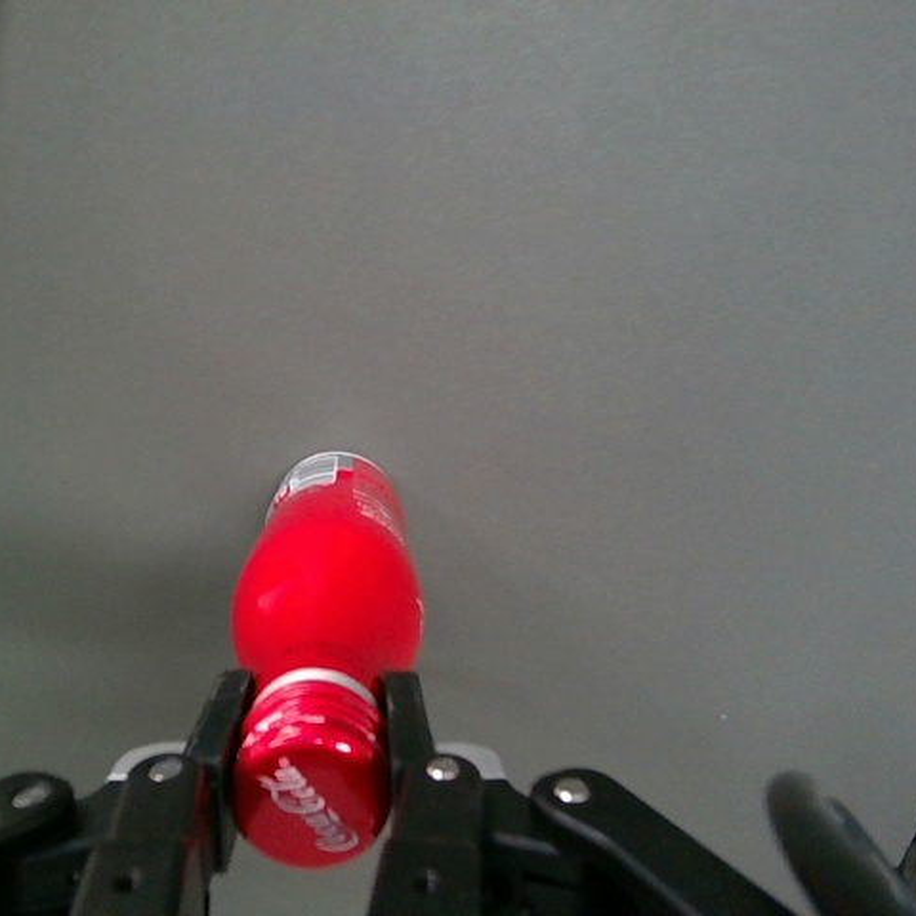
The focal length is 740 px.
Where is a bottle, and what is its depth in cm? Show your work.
Position in the image: (329, 611)
Endpoints: (239, 660), (413, 660)
Size in the image = 413 - 239 = 174 px
Physical size ≈ 4.0 cm
Distance = focal length · physical size / size in the image = 740 · 4.0 / 174 = 17.0 cm
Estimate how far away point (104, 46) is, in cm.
26.5
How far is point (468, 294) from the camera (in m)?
0.29
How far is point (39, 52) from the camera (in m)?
0.26
